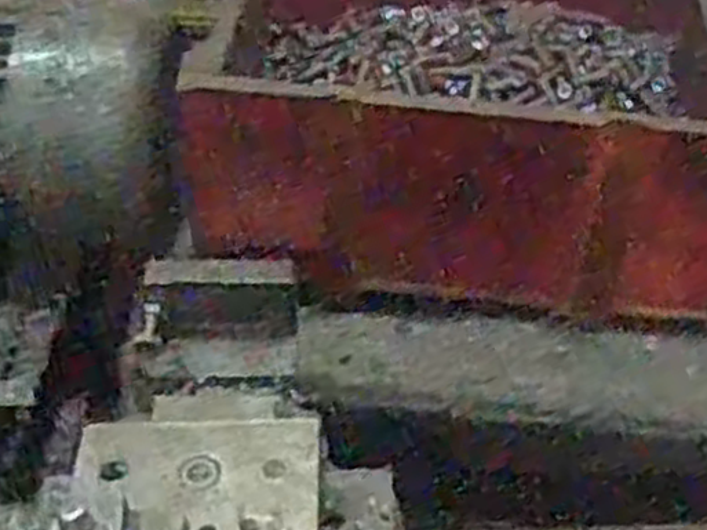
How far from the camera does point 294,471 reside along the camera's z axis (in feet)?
1.62

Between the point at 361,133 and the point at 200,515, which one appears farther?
the point at 361,133

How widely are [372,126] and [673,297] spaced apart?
0.755ft

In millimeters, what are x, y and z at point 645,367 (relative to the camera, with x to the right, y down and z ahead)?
(189, 67, 663)

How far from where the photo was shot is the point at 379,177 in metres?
0.68

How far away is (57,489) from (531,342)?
311 millimetres

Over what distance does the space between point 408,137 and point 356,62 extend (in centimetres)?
9.3

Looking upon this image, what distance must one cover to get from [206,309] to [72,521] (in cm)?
19.7

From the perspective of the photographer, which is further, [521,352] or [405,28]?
[405,28]

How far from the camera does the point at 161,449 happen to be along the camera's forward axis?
0.51 m

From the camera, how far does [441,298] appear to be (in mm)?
681

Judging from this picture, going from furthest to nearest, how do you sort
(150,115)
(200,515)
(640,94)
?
1. (640,94)
2. (150,115)
3. (200,515)

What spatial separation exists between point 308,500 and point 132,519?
0.08 m

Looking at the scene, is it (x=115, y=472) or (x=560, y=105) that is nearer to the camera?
(x=115, y=472)

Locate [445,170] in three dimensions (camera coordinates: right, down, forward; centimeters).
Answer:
(6.1, -6.2, 67.8)

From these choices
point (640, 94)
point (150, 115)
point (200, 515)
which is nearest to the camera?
point (200, 515)

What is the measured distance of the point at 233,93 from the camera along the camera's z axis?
0.67 m

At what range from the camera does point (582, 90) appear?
0.68m

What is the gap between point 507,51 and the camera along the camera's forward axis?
70.1 centimetres

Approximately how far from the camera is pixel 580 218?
2.204 feet

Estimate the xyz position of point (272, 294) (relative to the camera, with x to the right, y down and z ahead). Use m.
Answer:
(-0.046, 0.017, 0.609)

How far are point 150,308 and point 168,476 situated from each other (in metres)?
0.12

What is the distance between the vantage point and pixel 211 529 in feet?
1.55
